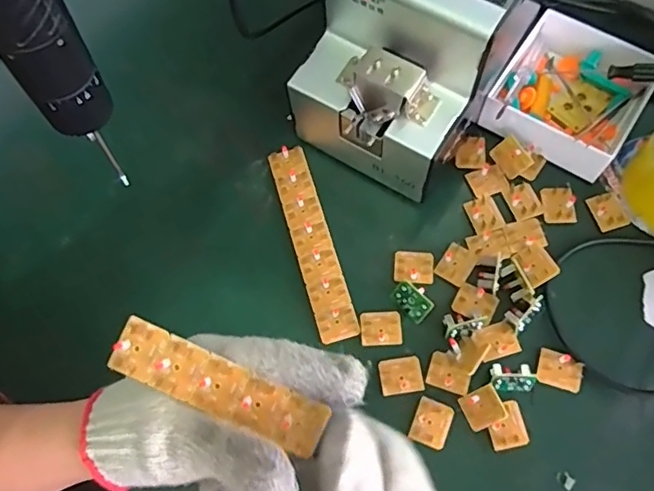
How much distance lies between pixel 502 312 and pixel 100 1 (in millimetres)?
504

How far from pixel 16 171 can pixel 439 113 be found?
367mm

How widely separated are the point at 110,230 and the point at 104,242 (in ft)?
0.03

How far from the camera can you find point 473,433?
37.8cm

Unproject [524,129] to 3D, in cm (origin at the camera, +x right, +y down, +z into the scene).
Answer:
(16.1, -9.4, 44.5)

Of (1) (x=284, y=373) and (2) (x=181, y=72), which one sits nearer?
(1) (x=284, y=373)

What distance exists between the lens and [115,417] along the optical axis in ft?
0.99

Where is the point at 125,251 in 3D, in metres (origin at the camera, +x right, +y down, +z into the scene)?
(-0.167, 0.005, 0.452)

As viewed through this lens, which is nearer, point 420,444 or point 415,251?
point 420,444

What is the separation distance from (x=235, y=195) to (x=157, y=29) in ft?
0.72

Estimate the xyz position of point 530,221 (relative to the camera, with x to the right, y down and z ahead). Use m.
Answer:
(0.161, -0.019, 0.432)

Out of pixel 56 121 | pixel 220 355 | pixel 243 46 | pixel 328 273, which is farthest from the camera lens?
pixel 243 46

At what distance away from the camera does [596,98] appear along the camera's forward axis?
1.540 feet

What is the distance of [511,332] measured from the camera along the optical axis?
1.317ft

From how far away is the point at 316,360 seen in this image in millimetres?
290

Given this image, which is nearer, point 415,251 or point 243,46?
point 415,251

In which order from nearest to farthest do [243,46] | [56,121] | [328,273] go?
[56,121] < [328,273] < [243,46]

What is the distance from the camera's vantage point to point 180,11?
1.824ft

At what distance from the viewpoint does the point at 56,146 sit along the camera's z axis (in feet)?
1.57

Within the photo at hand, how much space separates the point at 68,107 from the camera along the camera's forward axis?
0.26 meters

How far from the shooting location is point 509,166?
0.45 m

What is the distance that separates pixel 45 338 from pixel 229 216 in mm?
178

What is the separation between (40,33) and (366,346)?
284 millimetres
